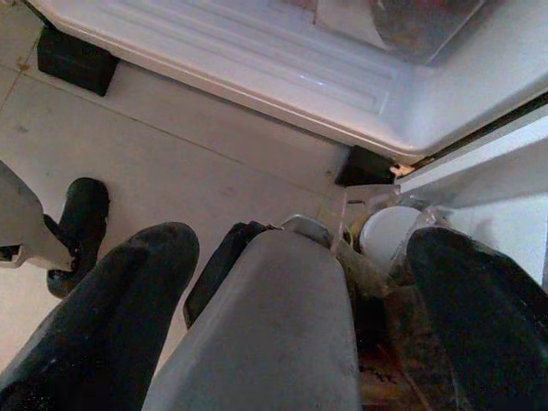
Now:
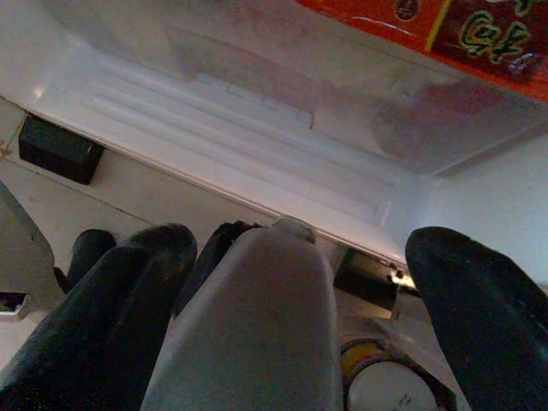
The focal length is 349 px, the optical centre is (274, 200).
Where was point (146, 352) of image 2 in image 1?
on the gripper
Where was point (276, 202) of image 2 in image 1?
[283, 96]
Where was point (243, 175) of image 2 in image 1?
[251, 73]
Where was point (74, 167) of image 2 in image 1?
[90, 77]
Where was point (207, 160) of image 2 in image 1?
[218, 60]
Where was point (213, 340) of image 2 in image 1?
on the gripper
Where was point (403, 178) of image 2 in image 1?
[400, 70]
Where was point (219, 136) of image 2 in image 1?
[229, 35]
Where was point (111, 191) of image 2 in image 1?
[125, 102]
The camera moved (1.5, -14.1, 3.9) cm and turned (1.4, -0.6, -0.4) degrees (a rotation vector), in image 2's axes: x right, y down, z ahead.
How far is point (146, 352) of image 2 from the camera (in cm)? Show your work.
In image 1: it moves with the camera, so can't triangulate
Depth ≈ 7.6 cm
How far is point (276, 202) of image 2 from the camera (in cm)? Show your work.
In image 1: (283, 96)
Lens distortion: small
With the camera's turn undone = (283, 96) rotated by (-1.4, 0.6, 0.4) degrees = (287, 105)
Shift in y = 105 - 202 = -97 px
Pixels from centre = 105 - 200 = -95 px
Depth = (focal length × move down - pixels from centre × move ahead) / shift = (349 × (-14.1) - (-95) × 3.9) / (-97) = (-4920.9 - (-370.5)) / (-97) = -4550.4 / (-97) = 46.9 cm
